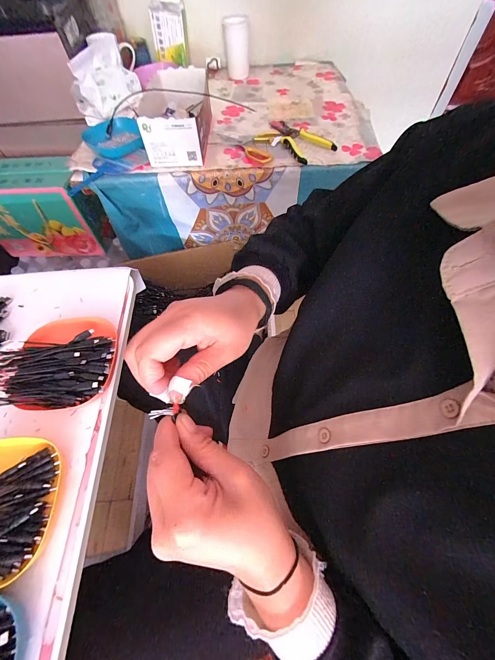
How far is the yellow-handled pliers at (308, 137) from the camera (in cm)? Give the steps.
Edges: (270, 123), (337, 149)
True span across the view: about 16.7 cm
Span in pixels = sqrt((337 - 270)^2 + (149 - 123)^2) = 72 px
Focal length: about 270 px
Depth = focal length * true span / span in pixels = 270 * 16.7 / 72 = 62.6 cm
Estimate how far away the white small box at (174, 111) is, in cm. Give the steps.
Edges: (174, 68), (174, 169)
True span across the view: about 23.6 cm
Span in pixels = 169 - 68 = 101 px
Depth = focal length * true span / span in pixels = 270 * 23.6 / 101 = 63.1 cm
